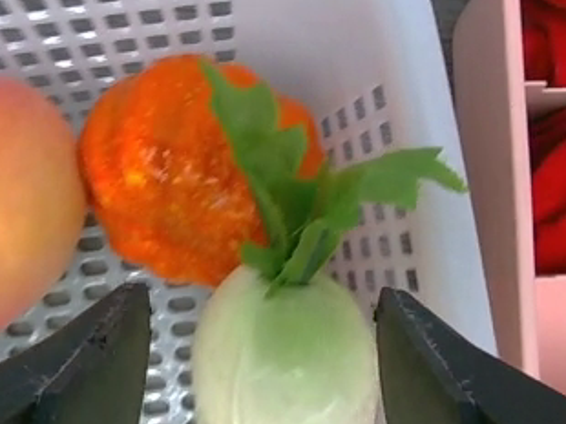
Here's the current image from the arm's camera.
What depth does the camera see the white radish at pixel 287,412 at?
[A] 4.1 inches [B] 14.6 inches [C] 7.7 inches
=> [C]
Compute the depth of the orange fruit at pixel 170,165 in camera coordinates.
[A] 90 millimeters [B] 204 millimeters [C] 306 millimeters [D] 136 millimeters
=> [B]
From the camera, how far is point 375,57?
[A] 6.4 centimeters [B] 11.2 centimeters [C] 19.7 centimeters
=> [C]
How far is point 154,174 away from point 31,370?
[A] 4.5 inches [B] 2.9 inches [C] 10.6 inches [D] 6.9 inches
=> [A]
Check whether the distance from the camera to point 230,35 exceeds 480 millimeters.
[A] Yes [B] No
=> [B]
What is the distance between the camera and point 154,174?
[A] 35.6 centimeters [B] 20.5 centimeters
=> [B]
